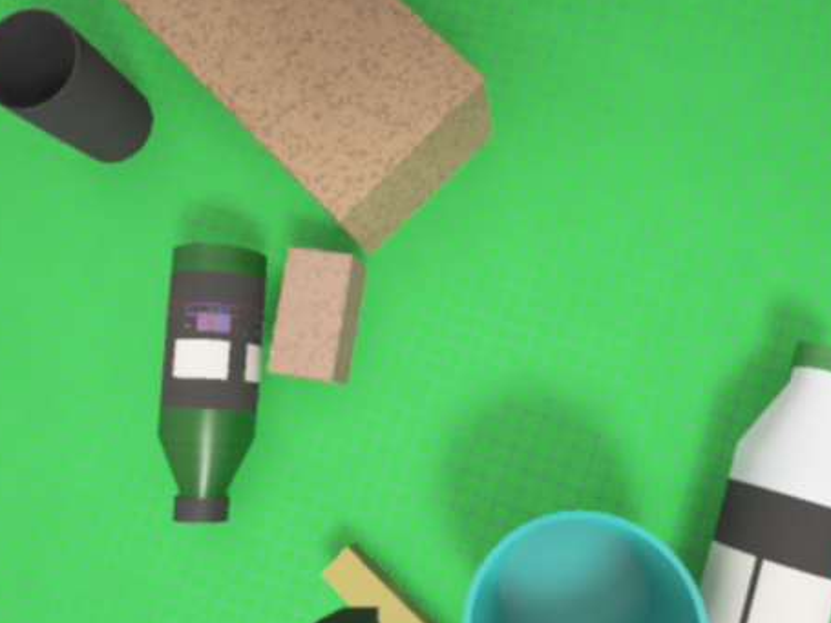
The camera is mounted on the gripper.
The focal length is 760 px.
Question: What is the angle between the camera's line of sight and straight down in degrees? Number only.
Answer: 13

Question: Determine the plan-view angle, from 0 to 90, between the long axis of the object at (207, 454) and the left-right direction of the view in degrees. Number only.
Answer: 88

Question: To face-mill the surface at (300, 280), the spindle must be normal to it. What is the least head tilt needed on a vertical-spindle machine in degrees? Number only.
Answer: 0

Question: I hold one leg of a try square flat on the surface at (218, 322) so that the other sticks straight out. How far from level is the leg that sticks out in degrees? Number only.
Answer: 63

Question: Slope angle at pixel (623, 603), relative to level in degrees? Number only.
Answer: 0

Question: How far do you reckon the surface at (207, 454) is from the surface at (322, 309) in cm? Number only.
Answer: 9.8

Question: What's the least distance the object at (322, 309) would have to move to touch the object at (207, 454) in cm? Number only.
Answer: 1.0

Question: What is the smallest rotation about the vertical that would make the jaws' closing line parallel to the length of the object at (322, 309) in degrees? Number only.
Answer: 81

